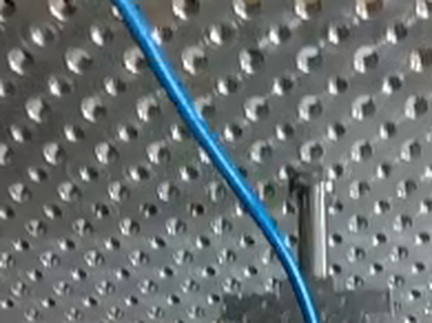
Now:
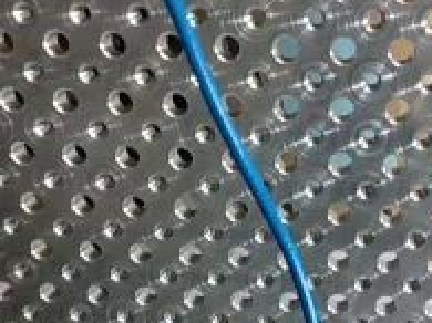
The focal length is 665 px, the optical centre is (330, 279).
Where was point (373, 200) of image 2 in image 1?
[345, 42]
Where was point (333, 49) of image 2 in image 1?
out of view
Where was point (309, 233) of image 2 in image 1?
[276, 79]
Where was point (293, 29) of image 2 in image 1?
out of view
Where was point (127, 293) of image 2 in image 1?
[86, 150]
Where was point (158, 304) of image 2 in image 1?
[121, 159]
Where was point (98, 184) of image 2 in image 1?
[35, 36]
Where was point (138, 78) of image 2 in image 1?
out of view
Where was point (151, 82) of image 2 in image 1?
out of view
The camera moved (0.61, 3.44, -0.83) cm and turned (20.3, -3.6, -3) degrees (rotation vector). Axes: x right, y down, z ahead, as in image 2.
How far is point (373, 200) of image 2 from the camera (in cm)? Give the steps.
Match in image 1: (345, 42)
Lens distortion: small
Corrected for the turn = (345, 42) rotated by (-20.3, 3.6, 3) degrees = (391, 289)
Parallax in y = 289 - 200 = 89 px
Pixels from centre = 289 - 279 = 10 px
Depth = (focal length * move down - pixels from centre * move ahead) / parallax = (665 * 3.44 - 10 * (-0.83)) / 89 = (2287.6 - (-8.3)) / 89 = 2295.9 / 89 = 25.8 cm
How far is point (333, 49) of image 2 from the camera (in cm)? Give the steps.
Match in image 1: out of view, so can't triangulate
Depth by eye: about 23.1 cm
